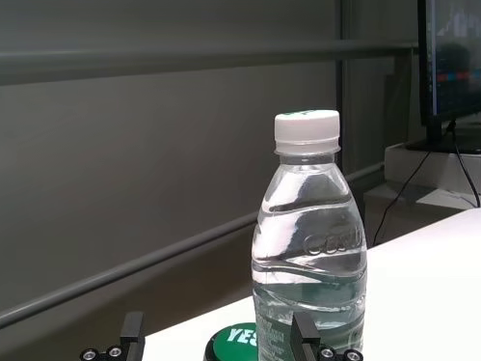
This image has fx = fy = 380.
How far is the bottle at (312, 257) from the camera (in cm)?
18.8
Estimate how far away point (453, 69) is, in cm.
87.7
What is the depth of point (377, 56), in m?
1.04
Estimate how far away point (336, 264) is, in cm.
17.8
